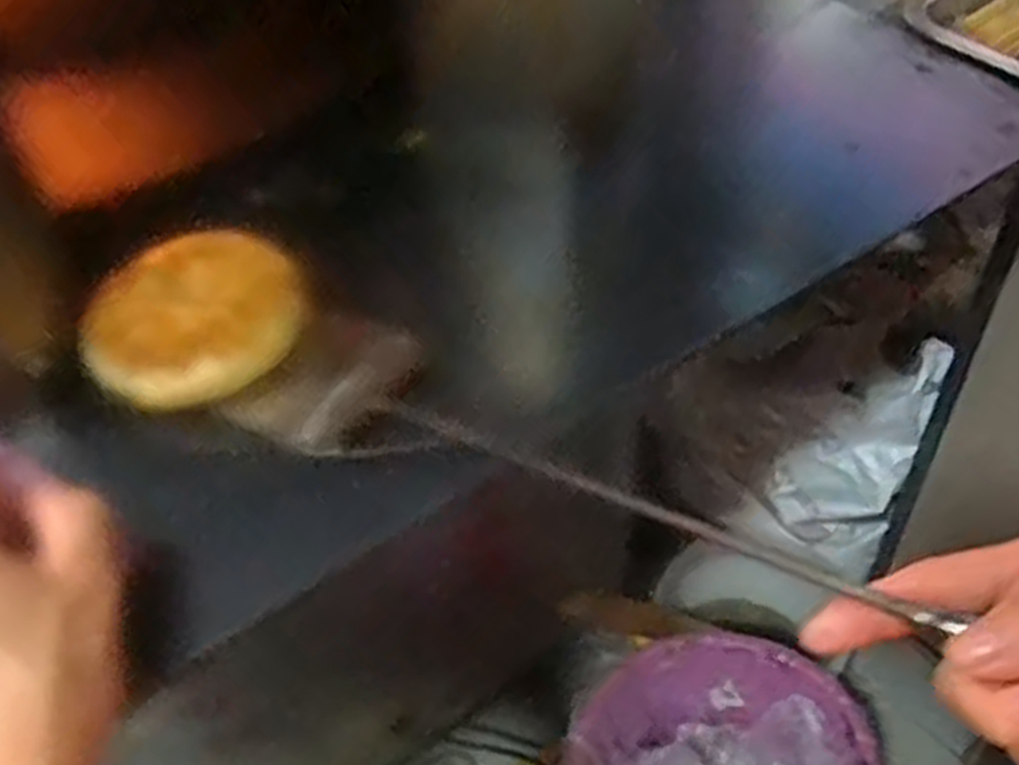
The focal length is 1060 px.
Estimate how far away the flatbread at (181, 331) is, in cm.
46.4
